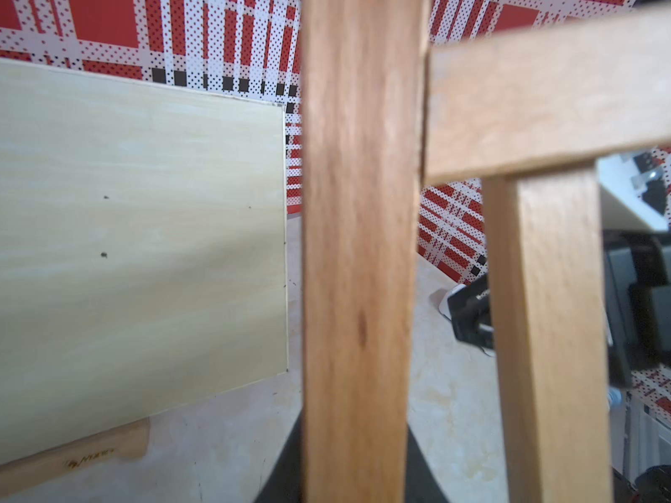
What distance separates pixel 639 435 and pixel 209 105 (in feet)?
2.659

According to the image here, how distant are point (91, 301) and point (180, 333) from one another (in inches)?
3.04

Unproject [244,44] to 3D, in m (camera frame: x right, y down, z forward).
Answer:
(-0.156, -0.337, 0.495)

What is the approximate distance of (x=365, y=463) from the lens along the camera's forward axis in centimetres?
4.7

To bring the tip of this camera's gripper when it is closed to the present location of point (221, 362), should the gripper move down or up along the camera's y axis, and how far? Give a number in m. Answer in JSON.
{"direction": "down", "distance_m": 0.067}

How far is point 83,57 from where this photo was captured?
383 millimetres

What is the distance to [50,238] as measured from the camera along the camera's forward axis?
233mm

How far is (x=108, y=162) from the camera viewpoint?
0.239 m

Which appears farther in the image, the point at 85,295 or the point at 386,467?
the point at 85,295

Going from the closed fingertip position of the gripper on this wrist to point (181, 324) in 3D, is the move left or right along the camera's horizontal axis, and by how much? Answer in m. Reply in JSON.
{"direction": "left", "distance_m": 0.159}

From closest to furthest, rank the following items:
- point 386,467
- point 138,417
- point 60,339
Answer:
point 386,467 → point 60,339 → point 138,417

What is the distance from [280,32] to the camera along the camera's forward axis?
0.520m

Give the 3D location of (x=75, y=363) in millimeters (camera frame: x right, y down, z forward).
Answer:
(-228, 92, 260)

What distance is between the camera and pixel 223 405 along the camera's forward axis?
37.1 cm

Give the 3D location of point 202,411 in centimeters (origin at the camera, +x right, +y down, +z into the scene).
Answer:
(-16.4, 18.6, 36.1)

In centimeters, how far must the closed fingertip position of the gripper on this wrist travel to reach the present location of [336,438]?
5.3

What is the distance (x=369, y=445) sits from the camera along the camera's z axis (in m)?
0.046

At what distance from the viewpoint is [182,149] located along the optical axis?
260mm

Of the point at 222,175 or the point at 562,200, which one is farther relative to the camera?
the point at 222,175

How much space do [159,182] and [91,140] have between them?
5.2 centimetres

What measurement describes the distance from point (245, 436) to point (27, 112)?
0.353m

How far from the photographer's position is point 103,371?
271mm

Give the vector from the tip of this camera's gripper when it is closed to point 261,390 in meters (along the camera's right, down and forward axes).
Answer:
(-0.105, 0.129, 0.301)

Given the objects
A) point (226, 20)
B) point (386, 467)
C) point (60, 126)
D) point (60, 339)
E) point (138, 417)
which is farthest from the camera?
point (226, 20)

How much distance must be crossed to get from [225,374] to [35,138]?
0.837 feet

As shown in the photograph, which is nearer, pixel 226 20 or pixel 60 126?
pixel 60 126

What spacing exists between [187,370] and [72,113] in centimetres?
23.6
